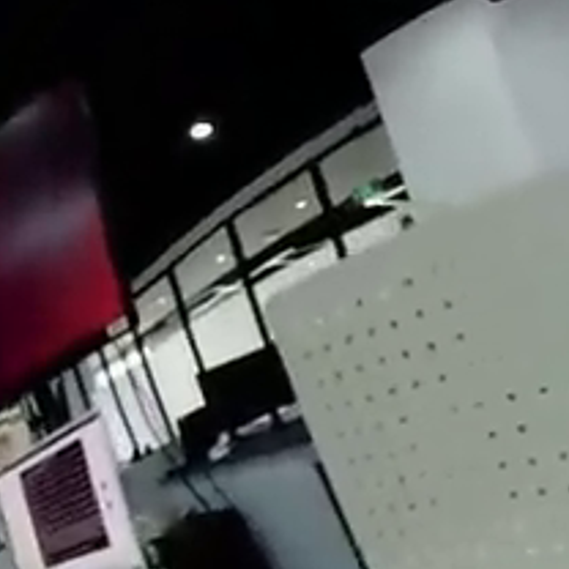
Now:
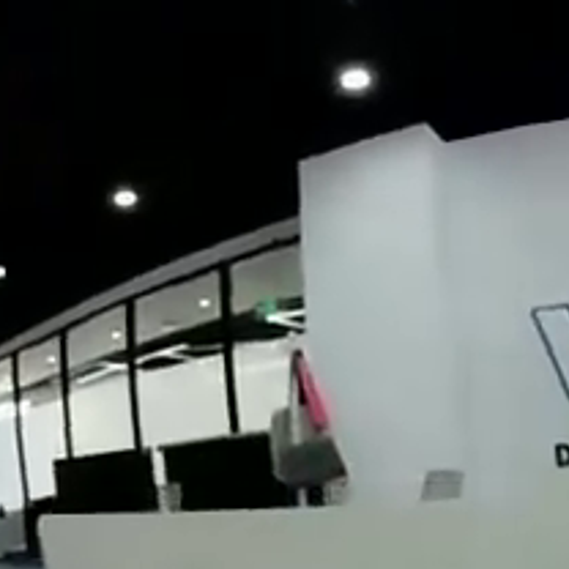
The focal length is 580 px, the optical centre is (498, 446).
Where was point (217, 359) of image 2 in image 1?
[327, 250]
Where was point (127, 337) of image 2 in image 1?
[234, 256]
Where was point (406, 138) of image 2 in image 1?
[456, 7]
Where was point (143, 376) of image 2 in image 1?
[259, 285]
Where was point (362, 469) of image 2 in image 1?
hidden
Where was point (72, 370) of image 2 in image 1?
[187, 303]
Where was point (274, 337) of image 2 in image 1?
[380, 215]
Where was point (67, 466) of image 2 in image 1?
[208, 377]
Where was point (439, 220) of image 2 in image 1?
[507, 72]
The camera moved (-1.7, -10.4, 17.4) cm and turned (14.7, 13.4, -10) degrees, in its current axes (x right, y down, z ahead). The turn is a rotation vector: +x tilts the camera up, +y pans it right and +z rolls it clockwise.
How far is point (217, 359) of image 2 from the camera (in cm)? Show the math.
Same point in image 1: (327, 250)
Lens distortion: too large to triangulate
Estimated depth ~ 367.0 cm
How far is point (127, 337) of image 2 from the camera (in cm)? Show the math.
Same point in image 1: (234, 256)
Lens distortion: too large to triangulate
Estimated depth ~ 388.9 cm
